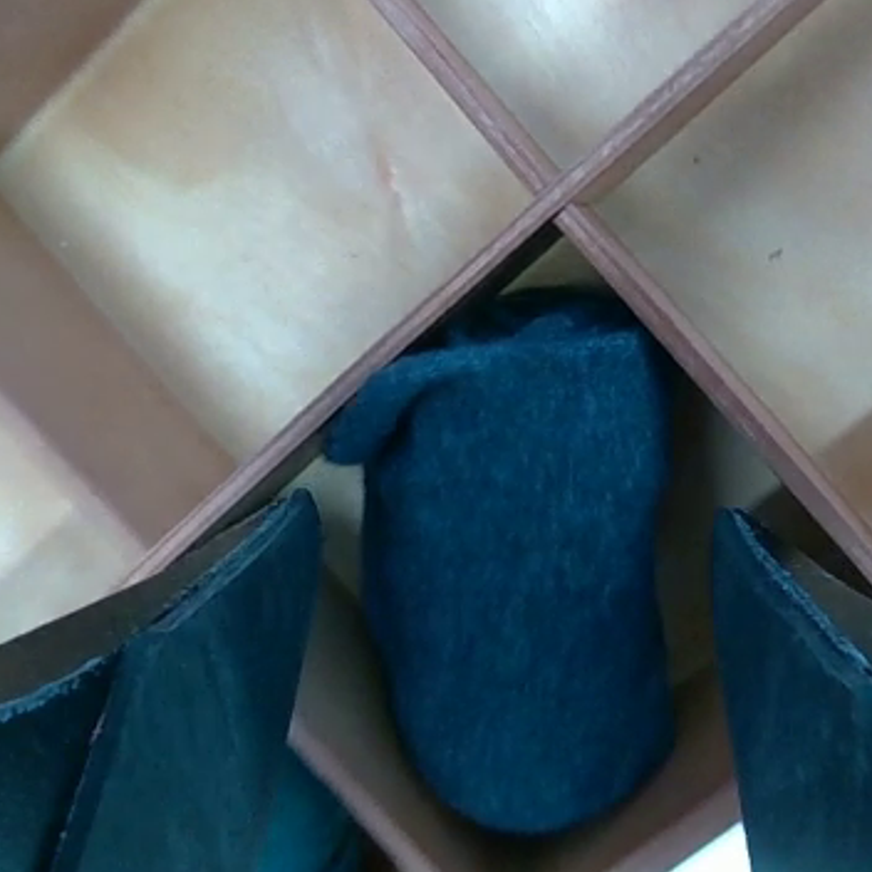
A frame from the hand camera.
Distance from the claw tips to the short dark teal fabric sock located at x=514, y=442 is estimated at 0.02 m.
